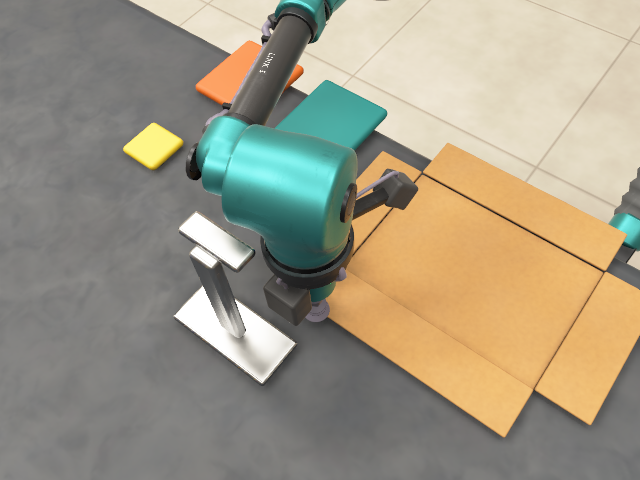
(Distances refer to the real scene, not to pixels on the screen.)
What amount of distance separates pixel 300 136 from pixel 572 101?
1.56m

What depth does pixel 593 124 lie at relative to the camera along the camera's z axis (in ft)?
5.52

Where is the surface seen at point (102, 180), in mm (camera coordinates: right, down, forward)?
(-235, -64, 660)

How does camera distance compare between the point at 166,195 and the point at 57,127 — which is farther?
the point at 57,127

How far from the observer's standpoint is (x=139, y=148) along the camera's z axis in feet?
2.19

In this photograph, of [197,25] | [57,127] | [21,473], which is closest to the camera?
[21,473]

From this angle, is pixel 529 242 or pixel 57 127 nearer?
pixel 529 242

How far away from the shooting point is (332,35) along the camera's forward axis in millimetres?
1928

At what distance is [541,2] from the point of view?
1962 mm

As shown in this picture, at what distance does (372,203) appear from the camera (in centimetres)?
47.6

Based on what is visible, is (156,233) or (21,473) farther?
(156,233)

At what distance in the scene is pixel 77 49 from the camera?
775 mm

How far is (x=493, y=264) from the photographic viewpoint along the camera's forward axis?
578mm

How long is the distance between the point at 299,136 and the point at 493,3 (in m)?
1.82

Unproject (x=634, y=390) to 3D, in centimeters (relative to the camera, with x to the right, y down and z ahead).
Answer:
(26.4, 12.6, 51.2)

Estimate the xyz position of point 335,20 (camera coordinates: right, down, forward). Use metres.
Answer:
(0.050, -0.706, 1.965)

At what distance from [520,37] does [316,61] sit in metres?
0.63

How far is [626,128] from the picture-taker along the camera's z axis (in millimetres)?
1669

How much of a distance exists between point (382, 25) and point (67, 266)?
1578mm

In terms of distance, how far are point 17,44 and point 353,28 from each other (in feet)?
4.35

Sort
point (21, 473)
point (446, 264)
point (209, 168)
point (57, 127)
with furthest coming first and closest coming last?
point (57, 127) → point (446, 264) → point (21, 473) → point (209, 168)

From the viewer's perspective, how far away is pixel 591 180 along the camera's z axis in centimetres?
158.3

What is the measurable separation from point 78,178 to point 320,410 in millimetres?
367
